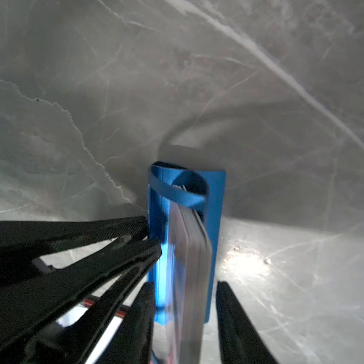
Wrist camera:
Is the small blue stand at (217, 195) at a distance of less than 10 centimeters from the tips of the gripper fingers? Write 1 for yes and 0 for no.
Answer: 1
